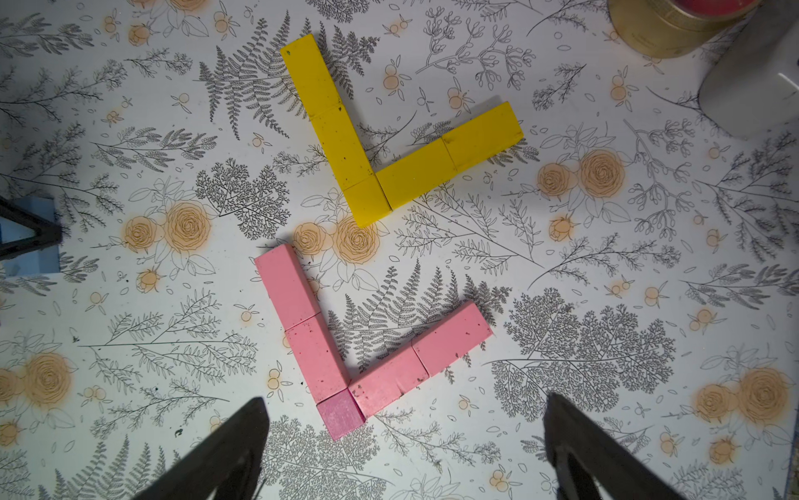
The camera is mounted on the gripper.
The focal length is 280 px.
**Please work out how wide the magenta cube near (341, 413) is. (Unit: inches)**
approximately 1.2 inches

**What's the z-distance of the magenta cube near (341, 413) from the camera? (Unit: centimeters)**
approximately 22.7 centimeters

